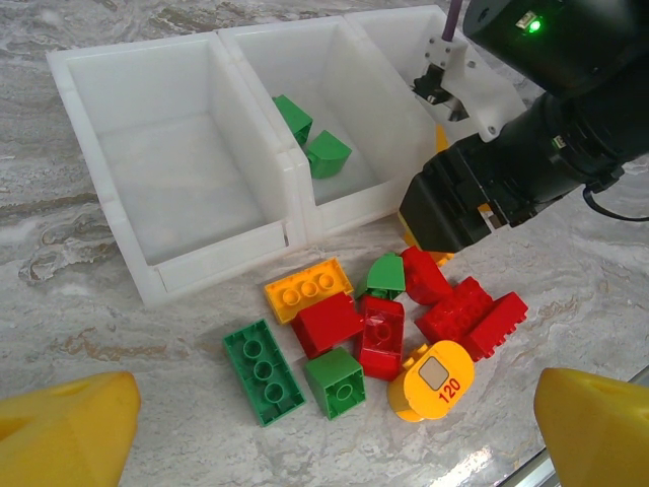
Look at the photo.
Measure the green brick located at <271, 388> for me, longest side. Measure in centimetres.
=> Somewhere around 6.3 cm.
